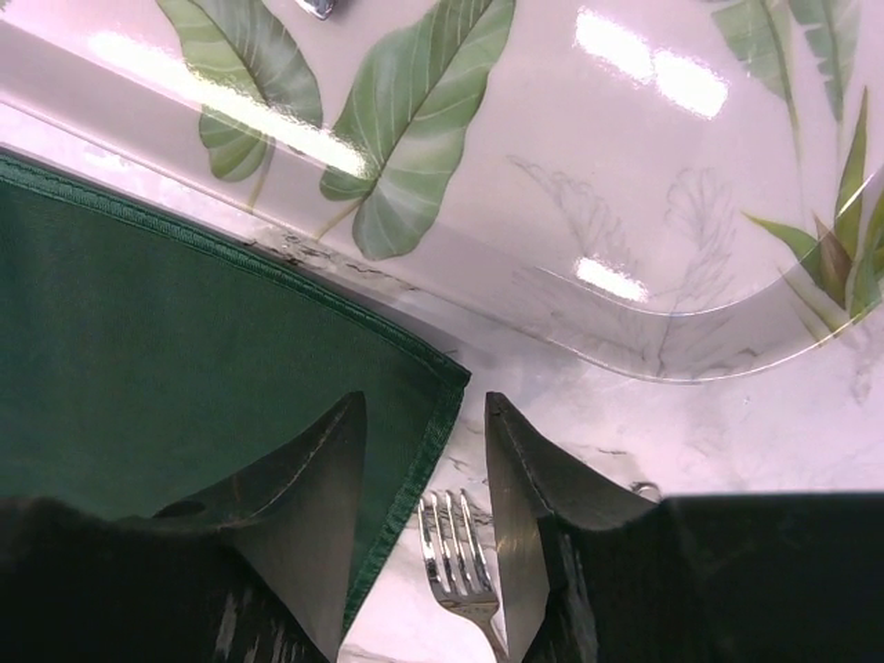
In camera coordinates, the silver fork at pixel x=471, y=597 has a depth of 7.9 inches.
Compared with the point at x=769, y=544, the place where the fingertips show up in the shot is higher.
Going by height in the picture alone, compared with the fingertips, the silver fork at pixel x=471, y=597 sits lower.
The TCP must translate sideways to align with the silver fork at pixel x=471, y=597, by 0.6 inches right.
